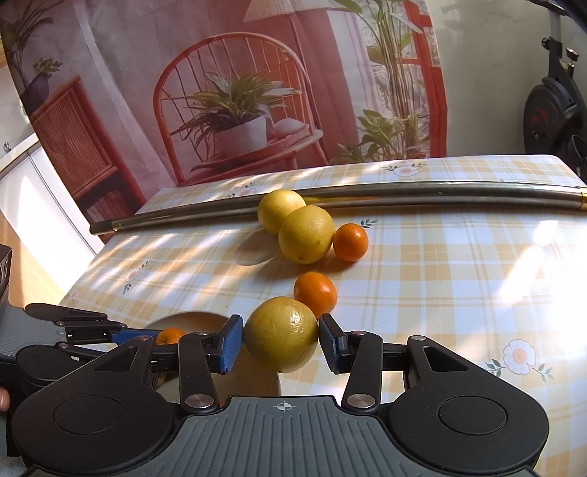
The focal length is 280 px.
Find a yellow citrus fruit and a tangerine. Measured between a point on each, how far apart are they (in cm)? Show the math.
Yellow citrus fruit: at (306, 230), depth ~ 25.0 cm
Tangerine: at (349, 240), depth ~ 24.8 cm
Difference across the image ~ 4.0 cm
Depth difference = 25.0 - 24.8 = 0.2 cm
Distance = sqrt(difference across the image**2 + depth difference**2) = sqrt(4.0**2 + 0.2**2) = 4.0 cm
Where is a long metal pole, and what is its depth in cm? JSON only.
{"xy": [439, 192], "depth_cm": 26.6}
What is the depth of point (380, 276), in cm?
23.9
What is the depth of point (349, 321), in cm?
21.7
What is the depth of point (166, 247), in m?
0.407
